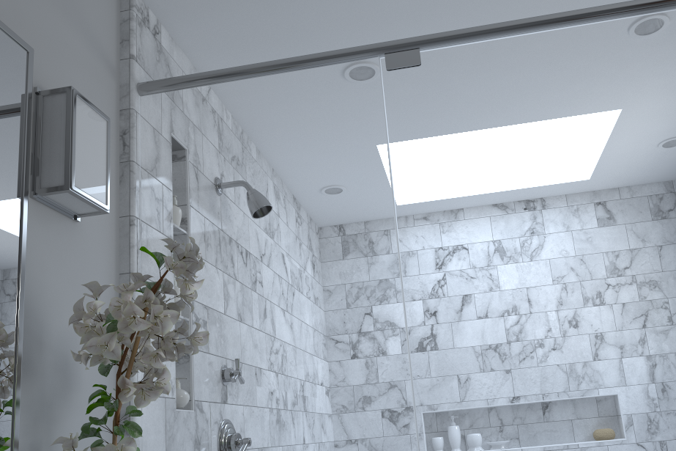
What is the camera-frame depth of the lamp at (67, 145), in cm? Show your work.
Edge pixels: (71, 86), (71, 217)
Physical size across the view: about 30.7 cm
Size in the image = 217 - 86 = 131 px
Focal length: about 650 px
Depth = focal length * physical size / size in the image = 650 * 30.7 / 131 = 152.3 cm
